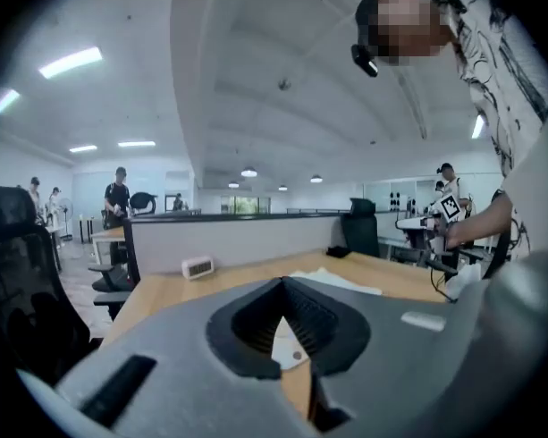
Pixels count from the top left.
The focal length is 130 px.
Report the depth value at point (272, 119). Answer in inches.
125.3 inches

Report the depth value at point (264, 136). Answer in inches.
154.9 inches

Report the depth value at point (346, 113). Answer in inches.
107.3 inches

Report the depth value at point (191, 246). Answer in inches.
23.2 inches

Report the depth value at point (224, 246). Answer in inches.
26.3 inches

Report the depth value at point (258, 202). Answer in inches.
249.0 inches

